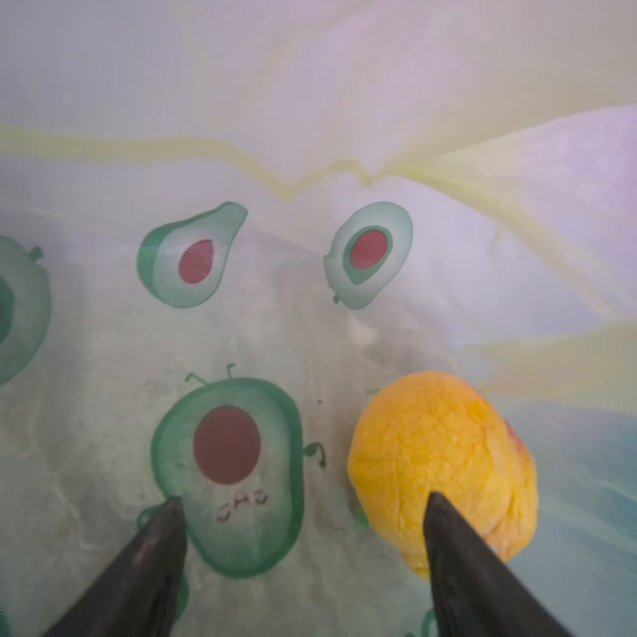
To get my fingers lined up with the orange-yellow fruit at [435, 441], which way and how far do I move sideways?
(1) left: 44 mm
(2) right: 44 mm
(2) right: 44 mm
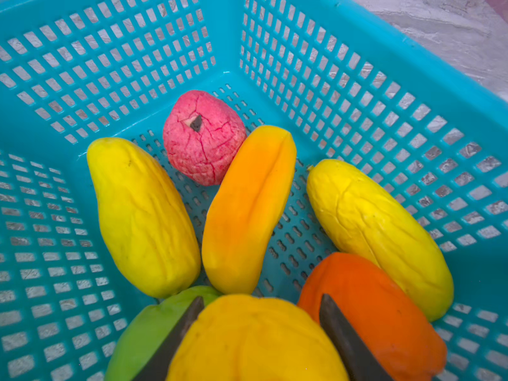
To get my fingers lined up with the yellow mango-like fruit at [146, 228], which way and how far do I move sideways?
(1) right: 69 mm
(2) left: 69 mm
(2) left: 69 mm
